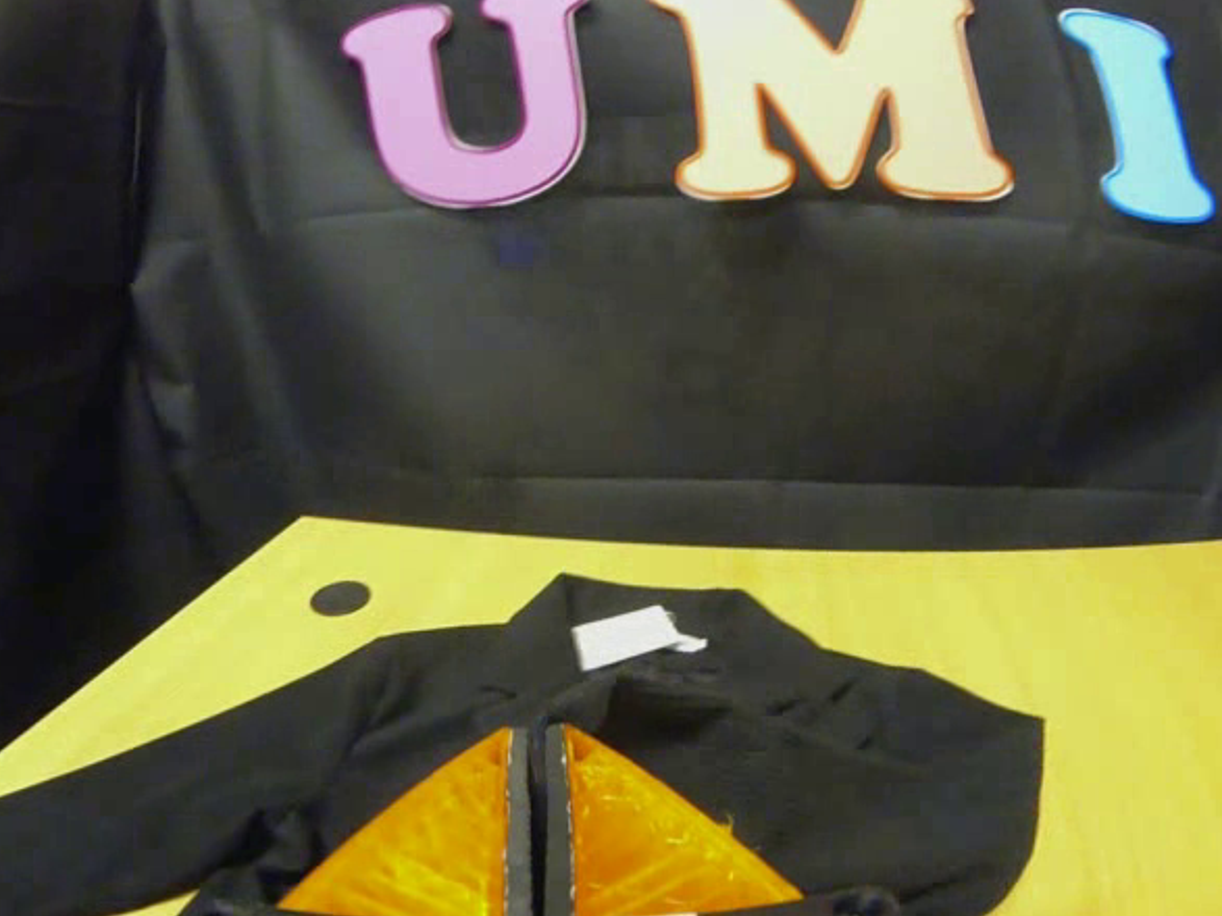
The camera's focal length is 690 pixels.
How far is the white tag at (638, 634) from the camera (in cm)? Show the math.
Actual size ≈ 7.3 cm
Edge pixels: (574, 647), (675, 628)
Apparent size = √((675 - 574)² + (647 - 628)²) = 103 px
Distance from the camera = focal length × actual size / apparent size = 690 × 7.3 / 103 = 48.9 cm
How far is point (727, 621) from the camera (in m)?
0.466
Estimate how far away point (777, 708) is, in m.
0.365
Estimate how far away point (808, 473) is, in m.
0.722
